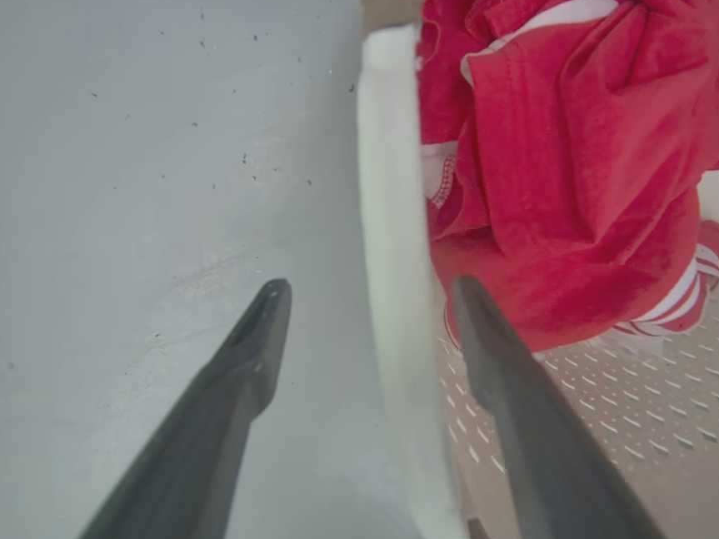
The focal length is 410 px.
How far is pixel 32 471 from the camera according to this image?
0.982 ft

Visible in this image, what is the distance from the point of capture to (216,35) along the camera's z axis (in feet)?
0.753

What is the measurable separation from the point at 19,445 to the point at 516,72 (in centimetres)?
39.4

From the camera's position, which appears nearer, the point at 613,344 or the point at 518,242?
the point at 518,242

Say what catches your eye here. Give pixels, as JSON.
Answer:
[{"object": "white handle", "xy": [393, 226]}]

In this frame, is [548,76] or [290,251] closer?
[548,76]

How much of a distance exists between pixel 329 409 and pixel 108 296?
6.50 inches

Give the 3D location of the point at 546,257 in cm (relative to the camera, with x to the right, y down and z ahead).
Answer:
(8.8, -0.5, 18.6)

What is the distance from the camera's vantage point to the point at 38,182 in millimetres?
248

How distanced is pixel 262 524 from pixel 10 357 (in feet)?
0.703

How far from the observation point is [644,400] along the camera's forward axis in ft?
0.695

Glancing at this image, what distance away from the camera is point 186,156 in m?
0.247

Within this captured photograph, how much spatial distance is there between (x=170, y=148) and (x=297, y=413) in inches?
7.64

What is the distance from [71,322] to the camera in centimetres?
27.2

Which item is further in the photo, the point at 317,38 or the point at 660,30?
the point at 317,38

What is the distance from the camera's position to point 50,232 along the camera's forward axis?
256mm

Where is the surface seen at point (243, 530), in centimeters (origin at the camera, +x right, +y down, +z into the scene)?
(-8.9, 20.2, 31.9)

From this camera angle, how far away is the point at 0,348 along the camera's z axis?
276 millimetres
